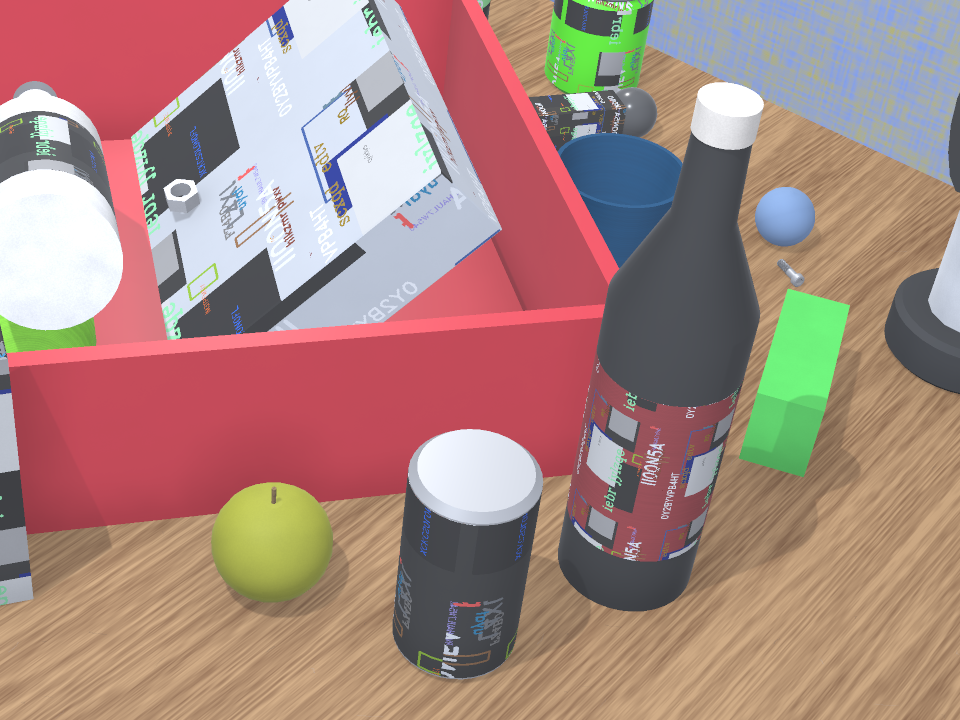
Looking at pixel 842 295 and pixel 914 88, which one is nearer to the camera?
pixel 842 295

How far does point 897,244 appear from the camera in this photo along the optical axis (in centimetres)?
119.7

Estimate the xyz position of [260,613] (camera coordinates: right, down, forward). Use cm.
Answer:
(-11.7, 13.5, 86.2)

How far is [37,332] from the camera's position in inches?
35.89

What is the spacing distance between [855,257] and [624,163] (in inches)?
8.06

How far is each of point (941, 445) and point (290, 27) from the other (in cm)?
49.8

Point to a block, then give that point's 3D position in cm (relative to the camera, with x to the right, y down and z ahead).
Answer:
[795,383], at (18.9, 1.4, 97.3)

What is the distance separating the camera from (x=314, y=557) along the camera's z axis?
2.764ft

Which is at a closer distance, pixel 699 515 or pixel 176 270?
pixel 699 515

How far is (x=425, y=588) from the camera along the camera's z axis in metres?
0.802

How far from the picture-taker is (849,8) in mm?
1357

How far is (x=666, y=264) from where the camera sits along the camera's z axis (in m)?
0.766

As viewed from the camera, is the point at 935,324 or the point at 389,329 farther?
the point at 935,324

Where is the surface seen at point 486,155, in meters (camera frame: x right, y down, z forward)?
(0.005, -0.143, 1.137)

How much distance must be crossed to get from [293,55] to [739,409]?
1.195ft

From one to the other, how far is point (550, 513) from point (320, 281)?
0.622 feet

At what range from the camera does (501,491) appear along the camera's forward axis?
777 mm

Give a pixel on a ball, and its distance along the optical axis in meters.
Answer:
(638, 111), 1.244 meters

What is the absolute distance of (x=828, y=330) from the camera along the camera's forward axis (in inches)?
40.03
